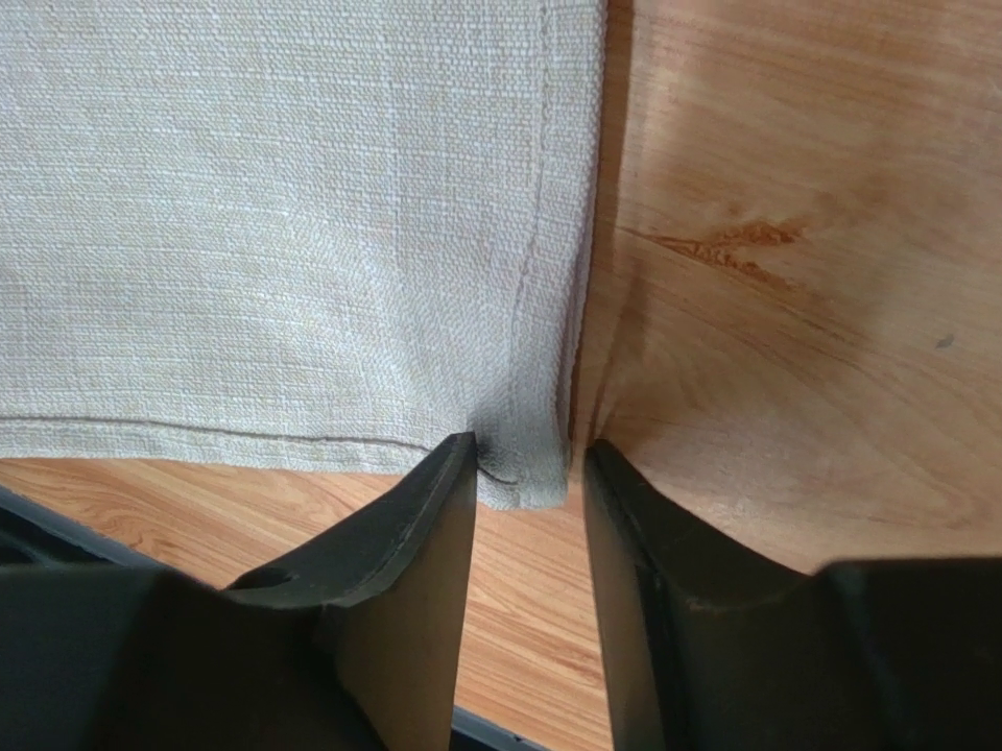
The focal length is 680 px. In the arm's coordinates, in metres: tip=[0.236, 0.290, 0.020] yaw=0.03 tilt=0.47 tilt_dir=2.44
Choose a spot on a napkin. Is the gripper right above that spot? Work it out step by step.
Napkin: pixel (221, 203)
Where the gripper would land: (532, 450)
Gap right in the image ~ -0.069 m
Gap up in the image ~ 0.050 m
Image right, in the arm's axes = (cos(yaw), sin(yaw)) = (cos(0.03), sin(0.03)) = (1.000, 0.030)
Image up, in the arm's axes = (-sin(yaw), cos(yaw)) = (-0.030, 1.000)
Move = gap right * image right + gap up * image up = -0.069 * (1.000, 0.030) + 0.050 * (-0.030, 1.000) = (-0.071, 0.048) m
Goal = tip + move = (0.236, 0.290) + (-0.071, 0.048) = (0.165, 0.338) m
Length of the move = sqrt((-0.071)**2 + 0.048**2) = 0.086 m
Lined up (within 0.02 m)? 0.086 >= 0.02, so no
